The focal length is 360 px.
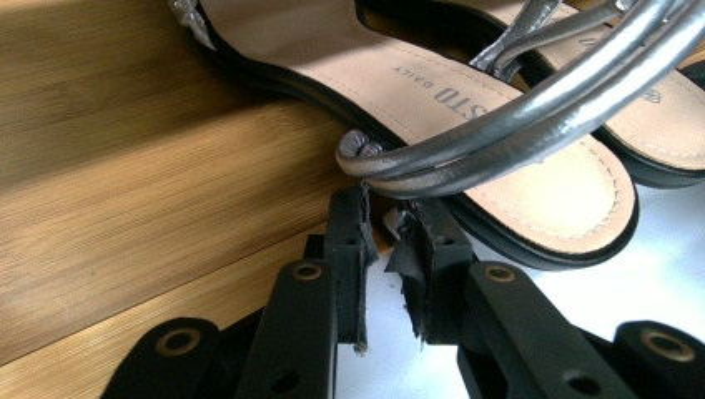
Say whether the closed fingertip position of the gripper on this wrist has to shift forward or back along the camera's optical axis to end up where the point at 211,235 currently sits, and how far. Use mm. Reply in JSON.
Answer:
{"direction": "forward", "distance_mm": 20}

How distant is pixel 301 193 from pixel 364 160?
0.223 feet

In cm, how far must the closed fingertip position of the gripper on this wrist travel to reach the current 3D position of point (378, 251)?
2.0

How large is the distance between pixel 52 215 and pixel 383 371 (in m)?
0.13

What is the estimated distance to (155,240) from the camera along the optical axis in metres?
0.13

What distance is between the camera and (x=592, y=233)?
0.292 feet

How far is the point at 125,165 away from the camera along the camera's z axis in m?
0.14

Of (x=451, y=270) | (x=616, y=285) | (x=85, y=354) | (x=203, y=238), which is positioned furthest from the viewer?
(x=616, y=285)

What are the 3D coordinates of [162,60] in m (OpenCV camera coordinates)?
(-0.087, -0.064, 0.164)

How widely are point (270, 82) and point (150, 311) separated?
0.307ft

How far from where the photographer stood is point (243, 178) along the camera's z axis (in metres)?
0.14

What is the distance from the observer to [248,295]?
0.406 ft

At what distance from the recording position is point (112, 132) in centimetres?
14.5

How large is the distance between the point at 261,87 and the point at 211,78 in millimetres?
30

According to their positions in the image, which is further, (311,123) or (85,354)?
(311,123)

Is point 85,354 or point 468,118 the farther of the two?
point 85,354

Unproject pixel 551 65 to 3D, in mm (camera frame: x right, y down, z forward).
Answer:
(63, -43, 114)

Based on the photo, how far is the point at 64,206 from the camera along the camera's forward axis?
13.0 cm

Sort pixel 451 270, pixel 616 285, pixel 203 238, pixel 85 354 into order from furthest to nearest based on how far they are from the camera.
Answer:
pixel 616 285 > pixel 203 238 > pixel 85 354 > pixel 451 270

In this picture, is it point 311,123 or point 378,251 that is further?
point 311,123

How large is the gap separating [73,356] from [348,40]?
14.3 centimetres

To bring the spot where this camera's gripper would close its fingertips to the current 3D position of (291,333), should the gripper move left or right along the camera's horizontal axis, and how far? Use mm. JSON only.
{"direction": "left", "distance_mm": 19}

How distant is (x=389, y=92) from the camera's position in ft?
0.35

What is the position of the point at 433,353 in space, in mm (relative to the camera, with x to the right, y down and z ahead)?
(30, 57, 133)

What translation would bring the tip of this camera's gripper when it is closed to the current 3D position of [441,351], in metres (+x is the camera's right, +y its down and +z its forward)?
(0.023, 0.049, 0.021)

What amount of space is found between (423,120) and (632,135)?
69 mm

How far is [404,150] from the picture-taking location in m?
0.07
